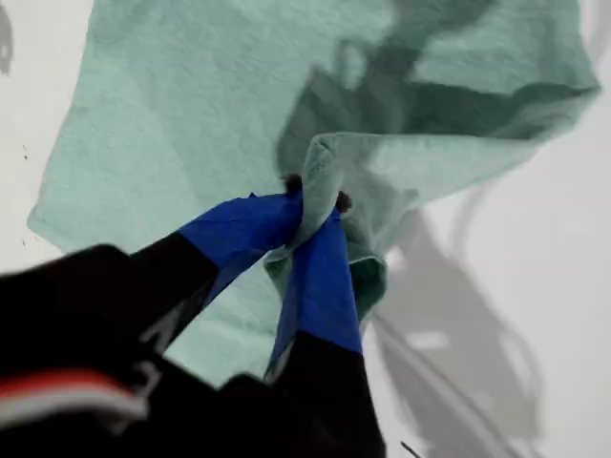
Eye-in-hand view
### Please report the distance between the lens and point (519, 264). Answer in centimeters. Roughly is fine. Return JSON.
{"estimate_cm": 22}

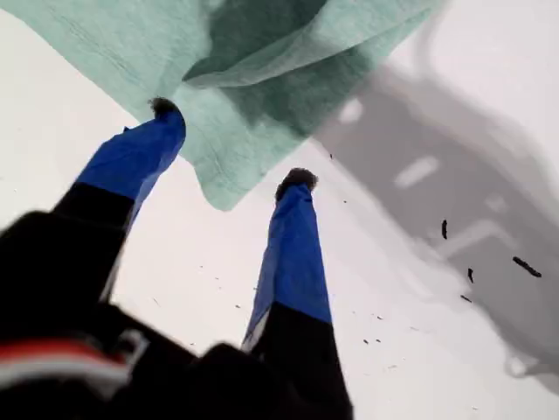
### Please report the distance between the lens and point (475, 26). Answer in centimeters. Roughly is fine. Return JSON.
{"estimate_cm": 14}

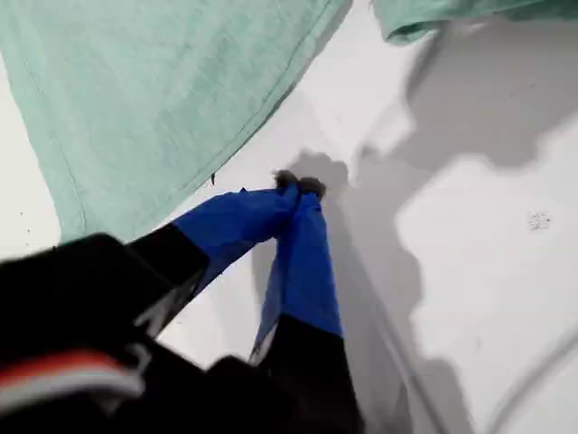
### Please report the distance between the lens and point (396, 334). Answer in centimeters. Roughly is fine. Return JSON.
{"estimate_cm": 18}

